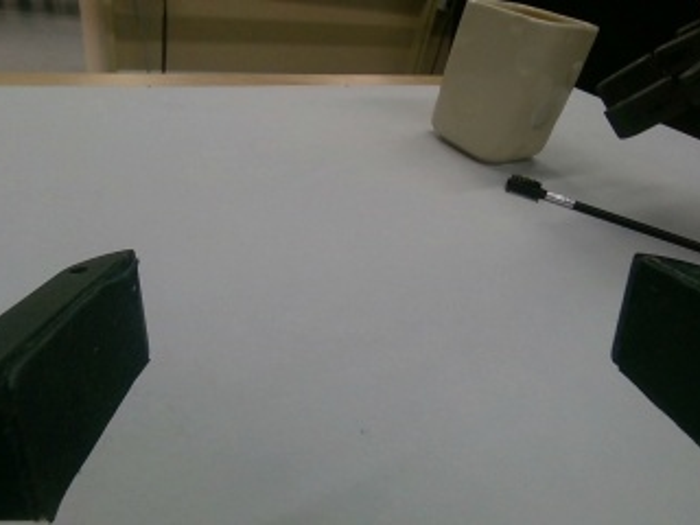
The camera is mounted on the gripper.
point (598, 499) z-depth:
0.167 meters.
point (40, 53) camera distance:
2.318 meters.
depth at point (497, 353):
0.215 meters.
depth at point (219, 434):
0.155 meters.
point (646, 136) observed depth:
0.558 meters.
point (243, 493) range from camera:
0.142 meters.
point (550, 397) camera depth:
0.201 meters.
